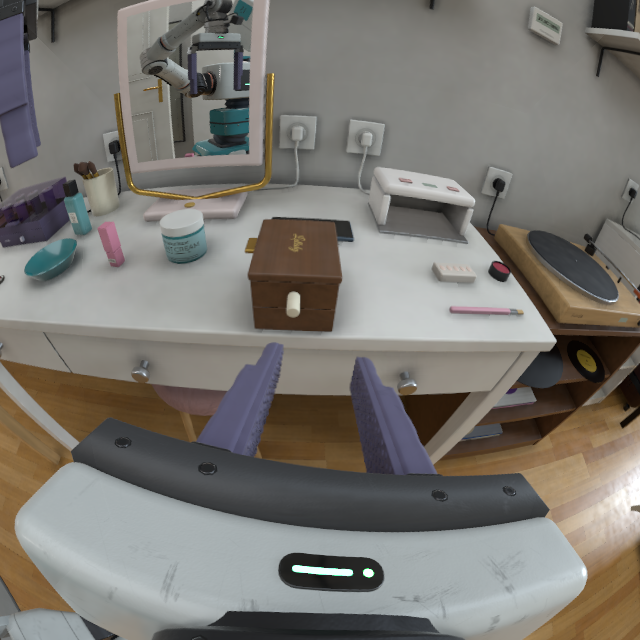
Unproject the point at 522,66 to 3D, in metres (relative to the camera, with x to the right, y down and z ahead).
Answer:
(0.506, -0.633, 0.454)

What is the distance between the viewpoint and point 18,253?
0.445 meters

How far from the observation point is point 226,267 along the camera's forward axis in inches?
16.89

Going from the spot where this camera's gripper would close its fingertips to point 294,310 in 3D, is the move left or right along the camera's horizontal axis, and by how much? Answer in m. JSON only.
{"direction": "left", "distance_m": 0.021}

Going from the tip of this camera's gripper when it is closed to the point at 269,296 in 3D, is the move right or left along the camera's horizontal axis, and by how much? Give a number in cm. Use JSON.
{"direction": "left", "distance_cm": 5.0}

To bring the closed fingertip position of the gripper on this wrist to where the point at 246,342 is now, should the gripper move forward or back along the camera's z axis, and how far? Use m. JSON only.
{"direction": "forward", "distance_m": 0.145}

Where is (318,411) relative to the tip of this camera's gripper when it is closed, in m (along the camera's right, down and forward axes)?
(-0.004, 0.309, 0.901)

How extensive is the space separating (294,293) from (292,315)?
0.075 feet

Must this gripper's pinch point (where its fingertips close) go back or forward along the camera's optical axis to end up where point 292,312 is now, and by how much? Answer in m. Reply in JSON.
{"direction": "forward", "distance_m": 0.071}

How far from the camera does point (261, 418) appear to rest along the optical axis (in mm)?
123

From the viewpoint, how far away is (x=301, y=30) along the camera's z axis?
44.8cm

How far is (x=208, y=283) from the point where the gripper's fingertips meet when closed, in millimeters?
260

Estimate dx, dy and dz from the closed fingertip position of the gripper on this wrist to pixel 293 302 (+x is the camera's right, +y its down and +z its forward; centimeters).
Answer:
(-2.2, -4.8, 7.3)

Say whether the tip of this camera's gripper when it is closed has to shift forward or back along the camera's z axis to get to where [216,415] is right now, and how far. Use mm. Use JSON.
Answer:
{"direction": "back", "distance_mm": 101}

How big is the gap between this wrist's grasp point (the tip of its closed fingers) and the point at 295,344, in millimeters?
152

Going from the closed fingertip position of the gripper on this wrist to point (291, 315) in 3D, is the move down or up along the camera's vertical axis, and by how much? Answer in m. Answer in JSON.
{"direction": "up", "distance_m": 0.036}

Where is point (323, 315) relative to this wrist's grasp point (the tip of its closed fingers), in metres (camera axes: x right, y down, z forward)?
(0.006, -0.037, 0.127)

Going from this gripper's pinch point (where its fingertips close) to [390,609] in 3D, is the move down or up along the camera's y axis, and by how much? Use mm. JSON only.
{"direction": "down", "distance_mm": 17}
